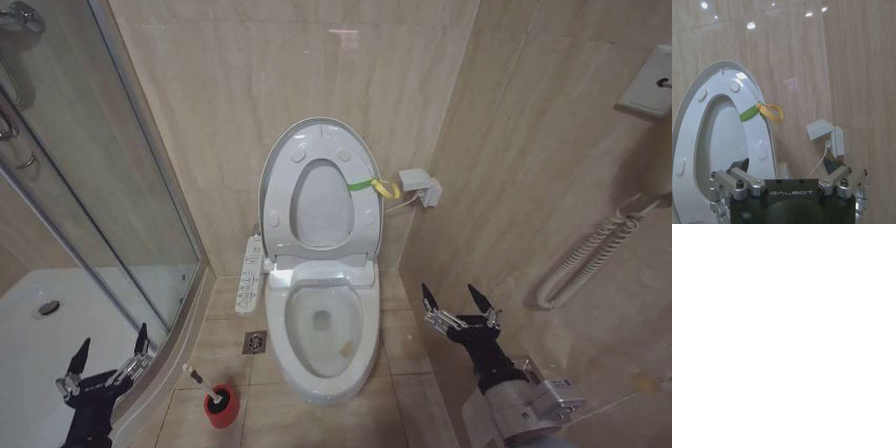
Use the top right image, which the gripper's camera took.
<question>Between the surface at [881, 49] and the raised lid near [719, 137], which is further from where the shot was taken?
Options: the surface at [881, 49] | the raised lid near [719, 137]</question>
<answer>the raised lid near [719, 137]</answer>
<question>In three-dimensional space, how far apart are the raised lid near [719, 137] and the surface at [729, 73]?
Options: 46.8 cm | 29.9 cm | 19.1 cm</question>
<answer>19.1 cm</answer>
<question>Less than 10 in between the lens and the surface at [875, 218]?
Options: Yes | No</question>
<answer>No</answer>
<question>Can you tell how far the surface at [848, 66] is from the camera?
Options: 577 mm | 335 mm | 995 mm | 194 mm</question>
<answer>577 mm</answer>
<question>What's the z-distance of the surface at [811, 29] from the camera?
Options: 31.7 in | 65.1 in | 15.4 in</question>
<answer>31.7 in</answer>
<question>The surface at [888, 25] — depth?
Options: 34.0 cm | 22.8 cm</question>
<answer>34.0 cm</answer>
